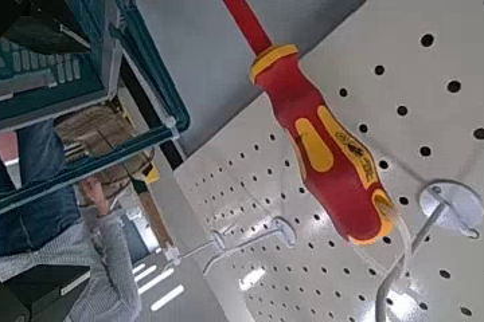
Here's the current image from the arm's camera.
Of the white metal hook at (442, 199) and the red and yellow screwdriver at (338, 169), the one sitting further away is the white metal hook.
